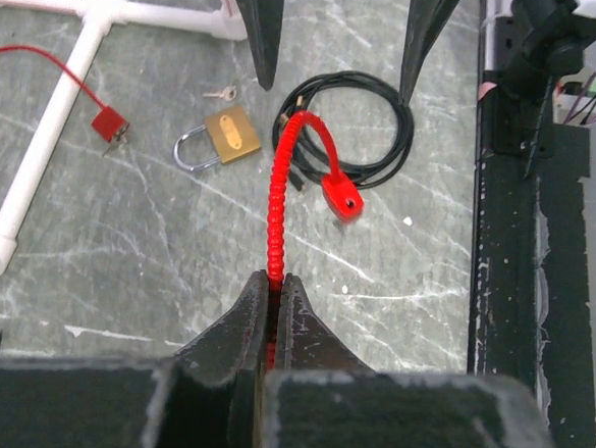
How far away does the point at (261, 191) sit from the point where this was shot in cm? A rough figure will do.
52

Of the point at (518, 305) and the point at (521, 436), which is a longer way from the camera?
point at (518, 305)

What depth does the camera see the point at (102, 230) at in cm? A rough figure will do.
51

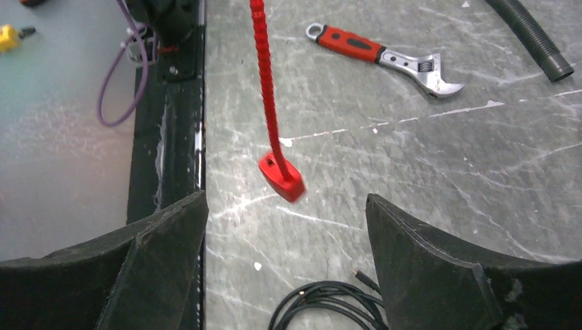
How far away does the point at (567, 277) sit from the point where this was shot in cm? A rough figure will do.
4

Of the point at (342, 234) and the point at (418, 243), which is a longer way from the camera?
point at (342, 234)

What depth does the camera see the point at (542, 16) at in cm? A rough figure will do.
44

